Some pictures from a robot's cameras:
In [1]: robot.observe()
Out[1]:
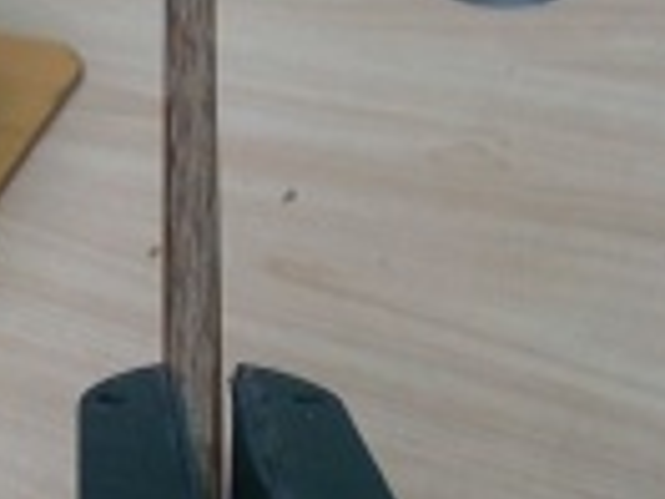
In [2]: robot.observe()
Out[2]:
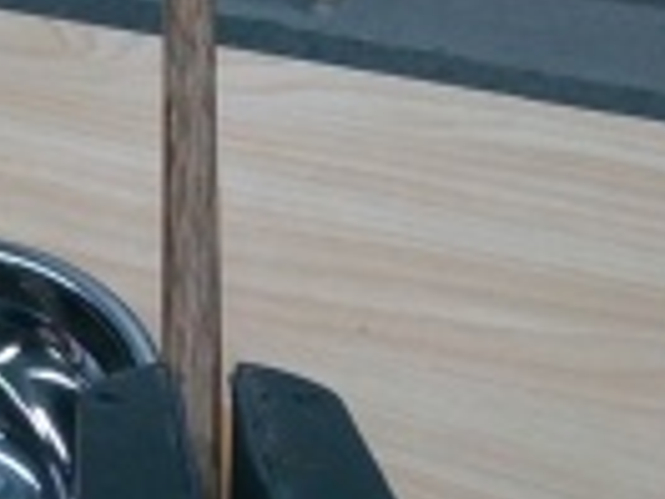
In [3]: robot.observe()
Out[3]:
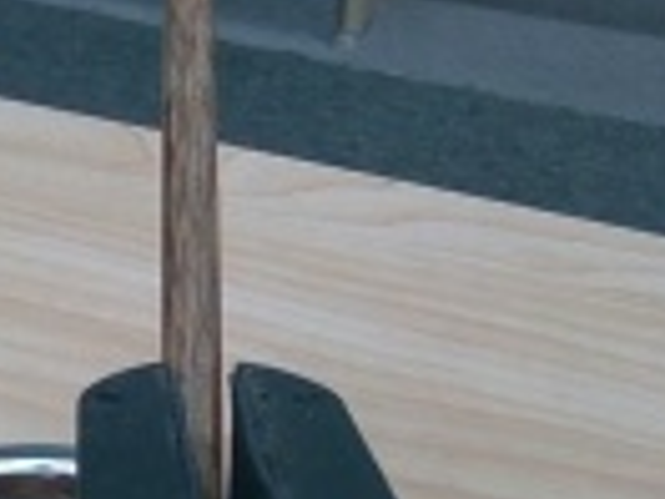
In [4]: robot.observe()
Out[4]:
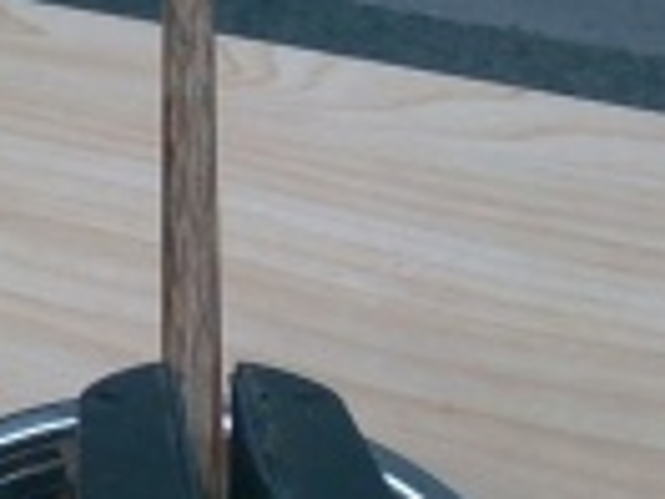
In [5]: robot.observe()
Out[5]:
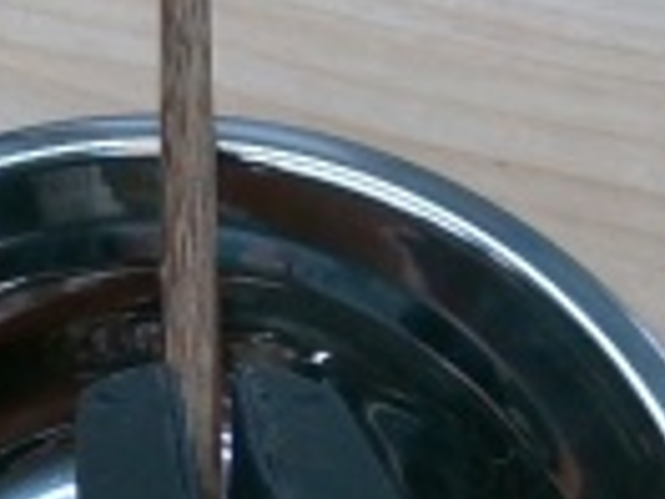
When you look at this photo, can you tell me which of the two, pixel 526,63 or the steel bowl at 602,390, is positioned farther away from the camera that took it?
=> pixel 526,63
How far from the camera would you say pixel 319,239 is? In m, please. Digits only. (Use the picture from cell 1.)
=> 0.296
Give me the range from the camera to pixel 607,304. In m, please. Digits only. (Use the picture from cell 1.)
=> 0.283
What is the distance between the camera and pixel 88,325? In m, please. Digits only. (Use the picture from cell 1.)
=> 0.270
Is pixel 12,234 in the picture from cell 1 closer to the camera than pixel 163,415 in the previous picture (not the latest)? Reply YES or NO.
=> NO
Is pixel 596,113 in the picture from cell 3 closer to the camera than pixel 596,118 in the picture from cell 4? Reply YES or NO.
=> NO
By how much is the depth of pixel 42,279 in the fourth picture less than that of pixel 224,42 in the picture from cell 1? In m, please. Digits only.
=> 0.076
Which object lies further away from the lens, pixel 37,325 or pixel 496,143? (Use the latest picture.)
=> pixel 496,143
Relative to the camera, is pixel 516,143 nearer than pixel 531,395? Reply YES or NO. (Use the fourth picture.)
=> NO
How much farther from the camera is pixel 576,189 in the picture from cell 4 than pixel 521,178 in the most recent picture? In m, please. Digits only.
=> 0.097
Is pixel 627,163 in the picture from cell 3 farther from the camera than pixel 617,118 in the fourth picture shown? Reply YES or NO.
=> YES
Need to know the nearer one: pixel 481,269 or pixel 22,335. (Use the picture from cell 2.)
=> pixel 22,335
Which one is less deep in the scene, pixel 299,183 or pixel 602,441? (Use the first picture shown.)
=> pixel 602,441
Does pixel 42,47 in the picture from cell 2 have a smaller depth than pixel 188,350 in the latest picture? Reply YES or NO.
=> NO
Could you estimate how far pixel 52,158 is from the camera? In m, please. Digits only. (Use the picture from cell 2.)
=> 0.378
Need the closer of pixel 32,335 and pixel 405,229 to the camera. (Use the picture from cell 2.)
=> pixel 32,335
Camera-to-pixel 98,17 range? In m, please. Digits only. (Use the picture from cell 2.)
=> 1.560
